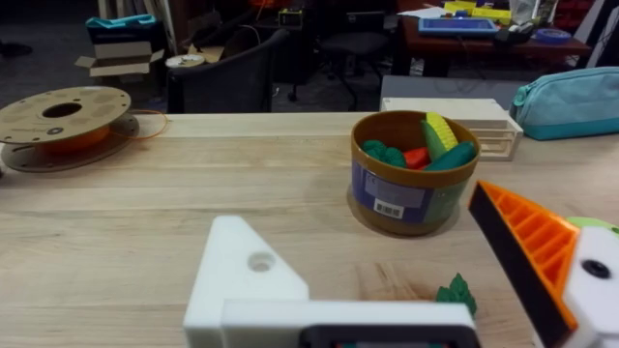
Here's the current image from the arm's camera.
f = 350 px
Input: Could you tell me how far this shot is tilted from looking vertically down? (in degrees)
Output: 55 degrees
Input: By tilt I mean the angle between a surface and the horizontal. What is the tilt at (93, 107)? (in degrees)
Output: 2 degrees
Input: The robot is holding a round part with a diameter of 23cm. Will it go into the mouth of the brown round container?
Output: No
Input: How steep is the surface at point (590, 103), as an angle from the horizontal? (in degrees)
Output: 67 degrees
